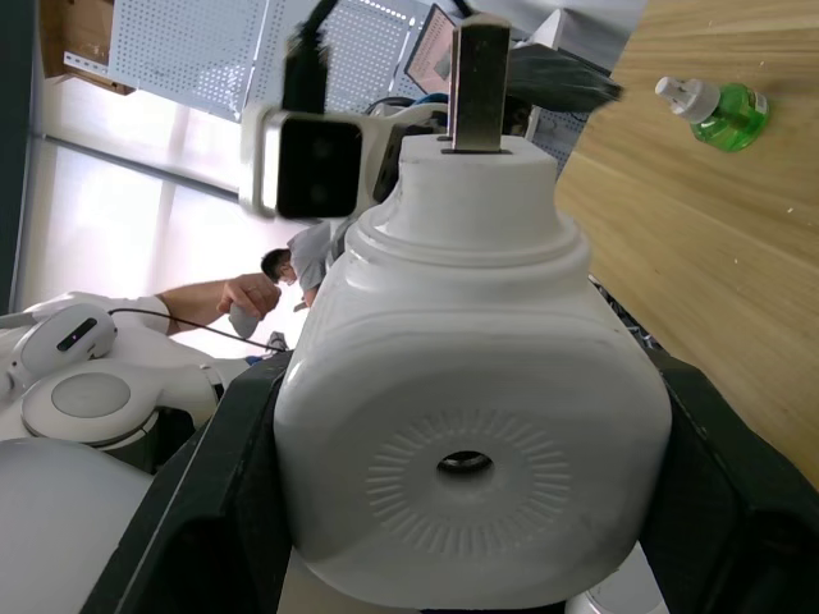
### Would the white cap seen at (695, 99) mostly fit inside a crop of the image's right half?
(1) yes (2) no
1

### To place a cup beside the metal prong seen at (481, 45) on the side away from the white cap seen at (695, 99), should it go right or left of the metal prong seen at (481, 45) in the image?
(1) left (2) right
1

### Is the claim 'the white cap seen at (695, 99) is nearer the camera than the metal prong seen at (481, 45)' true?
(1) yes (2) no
2

